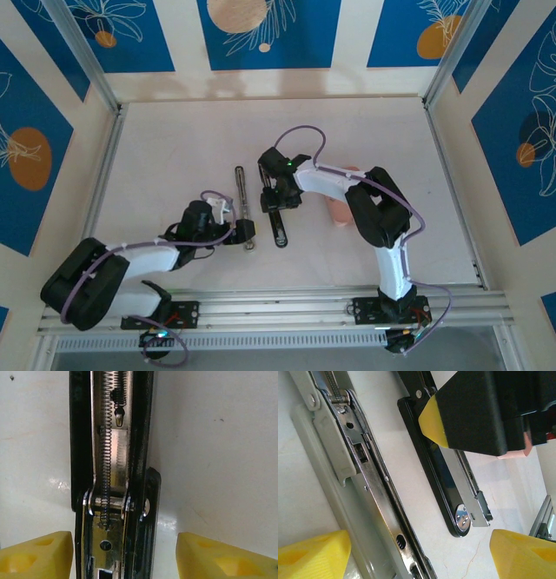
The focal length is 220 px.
Check whether the distance from the camera to the spring-loaded magazine at pixel column 111, row 440 exceeds 20 centimetres. Write 1 for yes and 0 for no. 0
What distance is the surface at column 177, row 400 from the camera at in cm? 8.2 centimetres
If you stretched a string from the spring-loaded magazine at pixel column 111, row 440 straight to the surface at column 177, row 400, how long would it be in cm? 3.1 centimetres
Checking: how far is the surface at column 98, row 539 from my camera right now in cm? 7.6 centimetres
For this image, determine the depth of the surface at column 121, row 525. Measure in cm. 7.3 centimetres
Taking 19 centimetres as the threshold, is the surface at column 270, row 403 beyond it from the camera? Write 1 for yes and 0 for no. 0
